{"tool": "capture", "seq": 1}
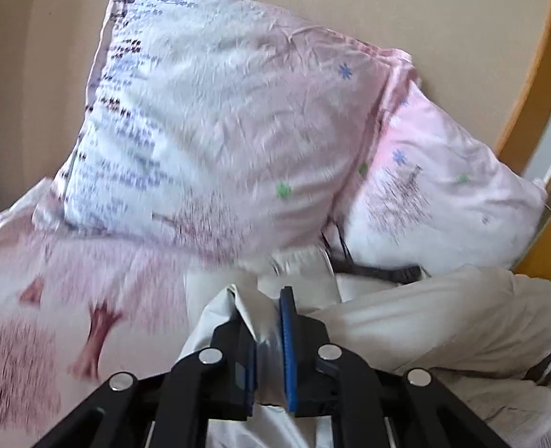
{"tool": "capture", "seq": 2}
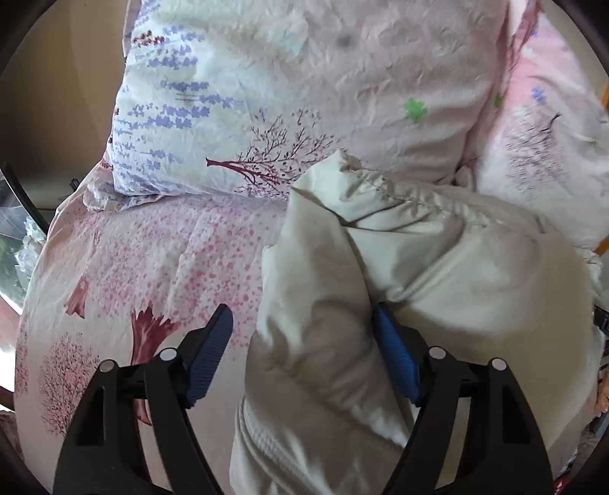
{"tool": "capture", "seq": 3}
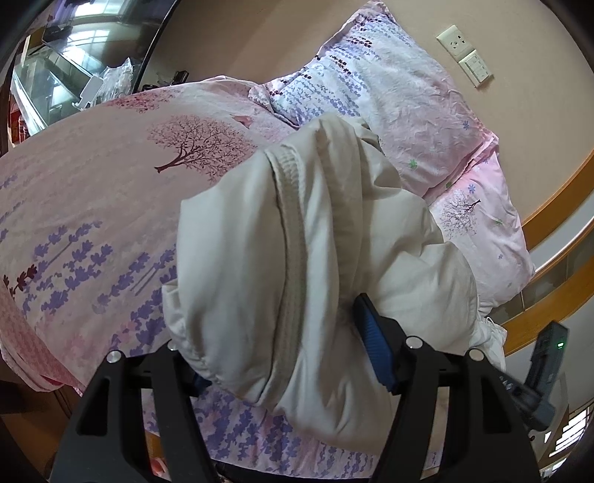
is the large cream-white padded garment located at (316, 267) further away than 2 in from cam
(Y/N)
Y

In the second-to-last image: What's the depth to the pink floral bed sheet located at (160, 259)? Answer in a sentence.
The camera is 7.2 in from the pink floral bed sheet located at (160, 259).

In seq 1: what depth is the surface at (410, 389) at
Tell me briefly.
Roughly 2.5 in from the viewpoint.

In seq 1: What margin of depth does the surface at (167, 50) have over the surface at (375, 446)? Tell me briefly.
Around 10.5 in, I think.

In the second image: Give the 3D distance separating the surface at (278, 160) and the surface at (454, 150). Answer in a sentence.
I'd say 7.2 in.

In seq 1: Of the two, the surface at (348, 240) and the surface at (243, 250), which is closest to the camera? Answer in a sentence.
The surface at (243, 250) is in front.

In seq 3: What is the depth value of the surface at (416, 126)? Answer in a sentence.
The camera is 15.6 in from the surface at (416, 126).

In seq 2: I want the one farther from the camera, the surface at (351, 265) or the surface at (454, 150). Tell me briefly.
The surface at (454, 150), by depth.

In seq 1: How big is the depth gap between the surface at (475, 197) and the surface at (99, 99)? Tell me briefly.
Just about 4.6 in.

